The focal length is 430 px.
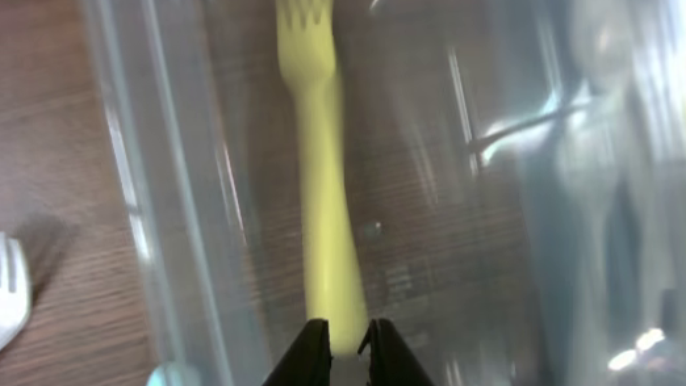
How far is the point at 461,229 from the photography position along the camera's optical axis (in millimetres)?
205

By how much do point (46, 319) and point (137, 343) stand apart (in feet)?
0.128

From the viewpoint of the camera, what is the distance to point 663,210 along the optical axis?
0.713 ft

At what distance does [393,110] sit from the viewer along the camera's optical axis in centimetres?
20.2

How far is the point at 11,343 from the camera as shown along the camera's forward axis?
18.4 cm

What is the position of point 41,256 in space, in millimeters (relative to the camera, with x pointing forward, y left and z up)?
(185, 130, -27)

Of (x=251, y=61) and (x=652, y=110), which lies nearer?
(x=251, y=61)

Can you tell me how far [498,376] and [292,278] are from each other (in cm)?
11.2

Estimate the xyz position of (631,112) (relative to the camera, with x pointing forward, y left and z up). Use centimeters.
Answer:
(21.5, -15.0, 4.2)

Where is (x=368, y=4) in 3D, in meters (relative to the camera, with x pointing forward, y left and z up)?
(0.201, -0.012, 0.089)

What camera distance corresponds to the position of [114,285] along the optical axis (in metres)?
0.189

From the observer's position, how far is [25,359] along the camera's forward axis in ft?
0.605

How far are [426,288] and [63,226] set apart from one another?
16.5 centimetres

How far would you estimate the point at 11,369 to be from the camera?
0.603ft

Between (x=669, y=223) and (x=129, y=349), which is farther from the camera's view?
(x=669, y=223)

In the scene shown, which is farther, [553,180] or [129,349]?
[553,180]

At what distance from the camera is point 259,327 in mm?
195

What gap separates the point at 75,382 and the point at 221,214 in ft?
0.312

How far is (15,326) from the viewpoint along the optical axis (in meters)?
0.181

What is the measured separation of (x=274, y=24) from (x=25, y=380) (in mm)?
189

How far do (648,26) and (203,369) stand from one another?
0.279m
